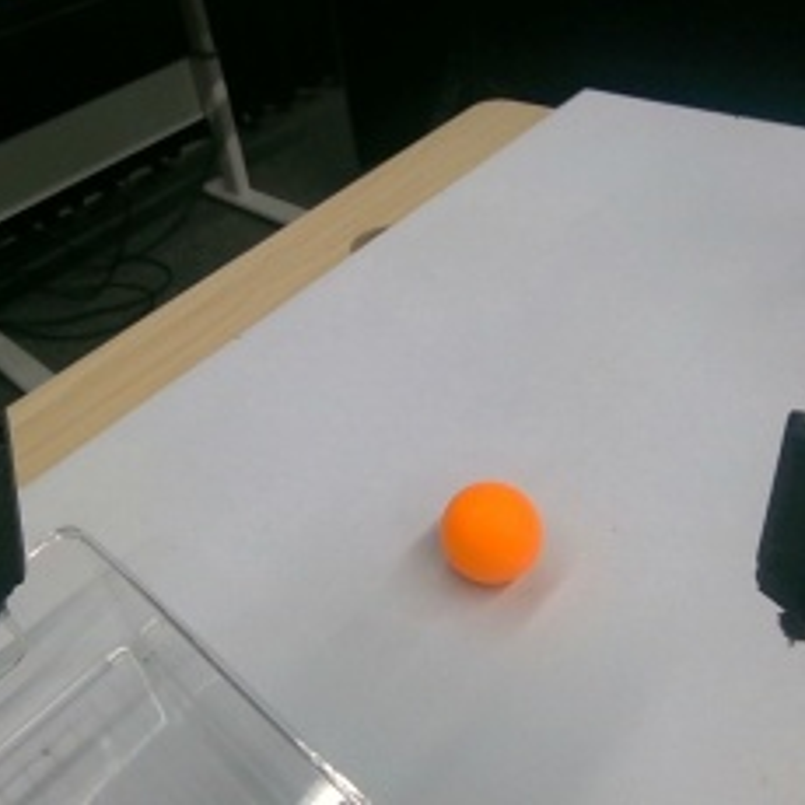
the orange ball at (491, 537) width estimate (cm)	4.2
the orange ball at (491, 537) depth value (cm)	29.5
